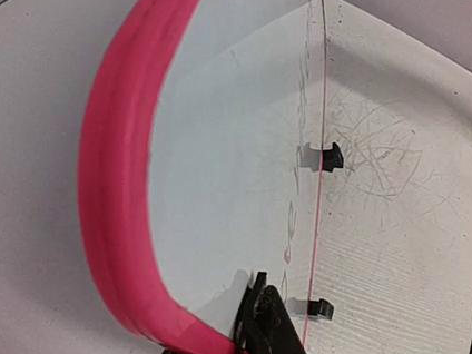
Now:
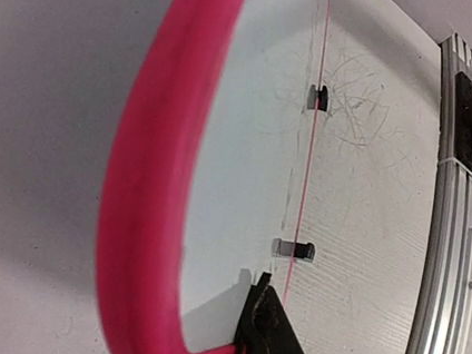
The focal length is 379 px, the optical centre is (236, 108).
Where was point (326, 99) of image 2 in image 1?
[342, 155]
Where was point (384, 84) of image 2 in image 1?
[415, 128]
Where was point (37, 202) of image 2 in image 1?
[59, 270]
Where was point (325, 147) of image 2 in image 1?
[348, 203]
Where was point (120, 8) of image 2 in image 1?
hidden
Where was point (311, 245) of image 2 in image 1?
[323, 301]
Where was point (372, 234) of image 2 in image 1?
[408, 286]
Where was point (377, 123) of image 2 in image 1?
[409, 169]
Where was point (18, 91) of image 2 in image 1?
[43, 177]
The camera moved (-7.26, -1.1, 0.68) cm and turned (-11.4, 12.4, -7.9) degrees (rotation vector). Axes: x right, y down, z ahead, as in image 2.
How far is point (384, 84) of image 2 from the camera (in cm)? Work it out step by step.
In image 1: (415, 128)
Lens distortion: too large to triangulate
Estimated depth ≈ 49.8 cm
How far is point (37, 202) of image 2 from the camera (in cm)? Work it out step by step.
In image 1: (59, 270)
Lens distortion: too large to triangulate
Estimated depth ≈ 24.3 cm
